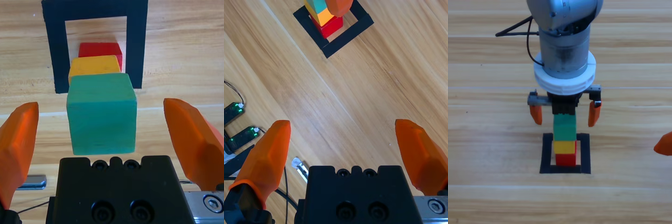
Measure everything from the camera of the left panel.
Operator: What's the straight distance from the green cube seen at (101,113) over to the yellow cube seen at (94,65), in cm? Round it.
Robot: 6 cm
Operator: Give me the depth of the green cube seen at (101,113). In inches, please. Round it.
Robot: 5 in
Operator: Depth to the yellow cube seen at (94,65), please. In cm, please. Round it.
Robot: 17 cm
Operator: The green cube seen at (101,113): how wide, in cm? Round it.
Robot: 4 cm
